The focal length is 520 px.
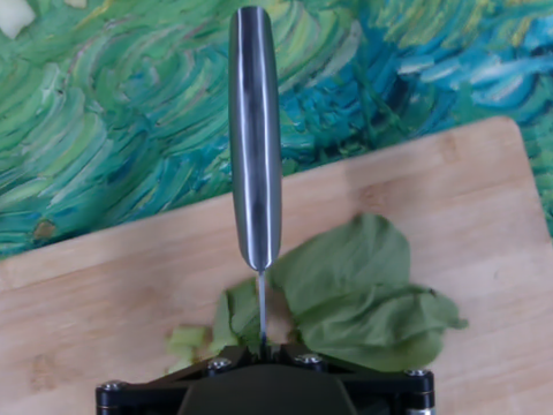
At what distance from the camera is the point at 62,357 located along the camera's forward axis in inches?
8.44

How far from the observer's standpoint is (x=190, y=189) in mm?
232

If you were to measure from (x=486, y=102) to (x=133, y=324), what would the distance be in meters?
0.22

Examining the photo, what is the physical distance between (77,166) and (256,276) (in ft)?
0.39

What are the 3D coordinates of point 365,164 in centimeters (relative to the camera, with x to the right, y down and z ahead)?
(4.4, -2.3, 22.4)

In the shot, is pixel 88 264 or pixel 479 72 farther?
pixel 479 72

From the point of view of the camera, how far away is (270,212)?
0.14 m

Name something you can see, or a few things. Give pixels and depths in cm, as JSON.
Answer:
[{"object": "knife", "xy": [254, 138], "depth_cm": 13.2}, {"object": "pakchoi", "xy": [357, 295], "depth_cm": 21.3}]

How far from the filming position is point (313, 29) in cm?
23.7

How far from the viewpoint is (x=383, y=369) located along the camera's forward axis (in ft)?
0.71

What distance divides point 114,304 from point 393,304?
140mm

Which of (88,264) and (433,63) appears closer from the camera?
(88,264)

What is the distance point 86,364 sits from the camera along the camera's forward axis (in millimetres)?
215

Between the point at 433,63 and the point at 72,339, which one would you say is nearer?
the point at 72,339

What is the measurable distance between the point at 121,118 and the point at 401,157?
0.511ft

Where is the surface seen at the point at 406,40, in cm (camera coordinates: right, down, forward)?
(7.0, -9.1, 23.7)

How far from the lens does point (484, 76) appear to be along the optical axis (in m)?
0.24

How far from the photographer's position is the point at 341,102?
0.772ft
